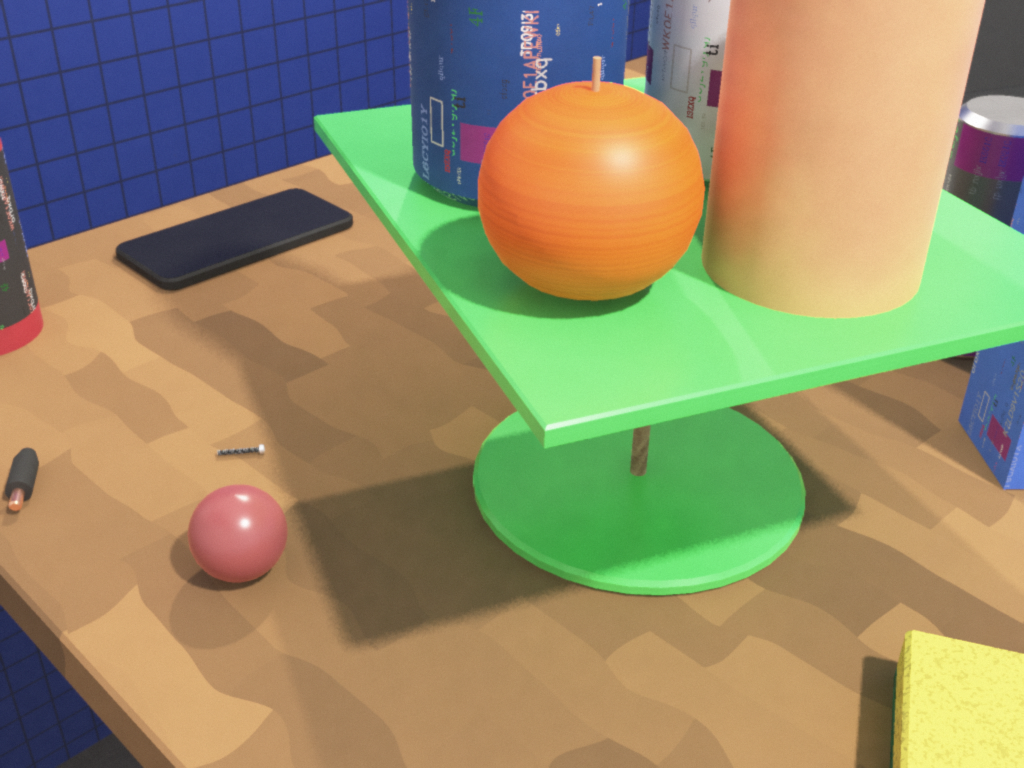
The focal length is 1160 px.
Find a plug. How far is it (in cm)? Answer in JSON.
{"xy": [22, 478], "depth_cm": 51.7}
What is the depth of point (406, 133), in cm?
51.0
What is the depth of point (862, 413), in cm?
59.0
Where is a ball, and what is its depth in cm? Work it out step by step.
Location: (237, 533)
Edge pixels: (202, 568), (273, 498)
Size in the image = √((273 - 202)² + (568 - 498)²) = 100 px
Actual size ≈ 3.9 cm
Distance from the camera = focal length × actual size / size in the image = 1160 × 3.9 / 100 = 45.2 cm
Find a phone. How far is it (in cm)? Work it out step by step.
Location: (232, 238)
Edge pixels: (135, 270), (336, 206)
Size in the image = √((336 - 135)² + (270 - 206)²) = 211 px
Actual size ≈ 14.2 cm
Distance from the camera = focal length × actual size / size in the image = 1160 × 14.2 / 211 = 78.1 cm
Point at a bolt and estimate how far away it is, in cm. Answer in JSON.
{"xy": [242, 450], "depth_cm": 55.1}
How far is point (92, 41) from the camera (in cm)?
92.3
